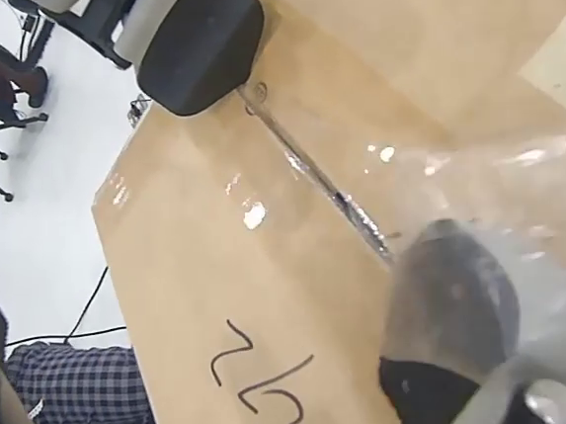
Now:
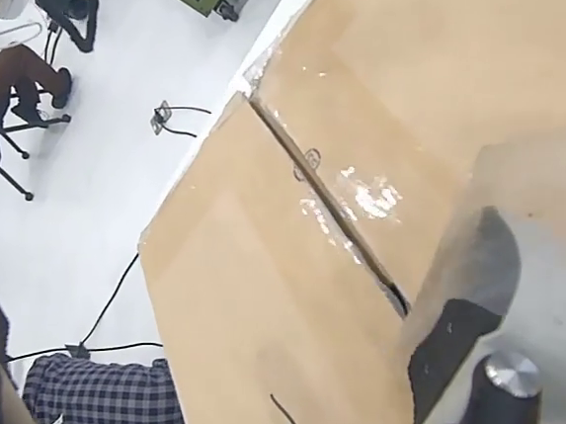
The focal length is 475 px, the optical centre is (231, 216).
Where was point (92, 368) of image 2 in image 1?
[71, 352]
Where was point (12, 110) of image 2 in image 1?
out of view
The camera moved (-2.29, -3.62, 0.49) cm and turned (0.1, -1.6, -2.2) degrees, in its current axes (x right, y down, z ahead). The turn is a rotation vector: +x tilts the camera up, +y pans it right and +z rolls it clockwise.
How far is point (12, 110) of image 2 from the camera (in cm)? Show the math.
In image 1: out of view, so can't triangulate
Estimated depth ≈ 274.6 cm
